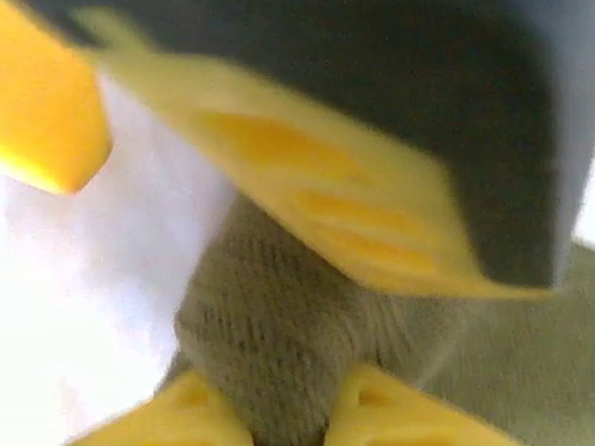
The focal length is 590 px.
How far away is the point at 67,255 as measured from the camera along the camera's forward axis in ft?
0.415

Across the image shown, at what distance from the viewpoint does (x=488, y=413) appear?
0.397 ft

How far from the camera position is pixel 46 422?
0.379 feet

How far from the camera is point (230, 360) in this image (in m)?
0.080

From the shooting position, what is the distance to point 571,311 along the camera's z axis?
0.421 ft

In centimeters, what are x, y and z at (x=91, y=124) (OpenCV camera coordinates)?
(-4.2, -2.0, 11.6)

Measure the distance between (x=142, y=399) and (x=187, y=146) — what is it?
0.185ft

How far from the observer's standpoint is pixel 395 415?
0.077m

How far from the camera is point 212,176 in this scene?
13.4 cm

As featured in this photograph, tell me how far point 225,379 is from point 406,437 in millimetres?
24

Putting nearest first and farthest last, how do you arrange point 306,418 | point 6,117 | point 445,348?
point 306,418
point 6,117
point 445,348

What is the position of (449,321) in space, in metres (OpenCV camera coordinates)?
(0.029, 0.019, 0.117)

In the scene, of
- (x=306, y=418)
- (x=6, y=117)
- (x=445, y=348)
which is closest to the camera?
(x=306, y=418)

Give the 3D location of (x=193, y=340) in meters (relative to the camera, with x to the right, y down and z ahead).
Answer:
(-0.015, 0.016, 0.083)

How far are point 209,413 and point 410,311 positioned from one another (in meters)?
0.042

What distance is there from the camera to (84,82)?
0.112 meters

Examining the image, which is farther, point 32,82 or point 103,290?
point 103,290

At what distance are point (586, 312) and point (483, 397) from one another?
0.029 meters

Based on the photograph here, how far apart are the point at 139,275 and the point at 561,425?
91 mm

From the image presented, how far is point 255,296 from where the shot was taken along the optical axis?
0.083m

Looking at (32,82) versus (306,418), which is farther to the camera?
(32,82)

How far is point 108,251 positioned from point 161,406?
5.9cm

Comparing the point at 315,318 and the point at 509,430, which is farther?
the point at 509,430
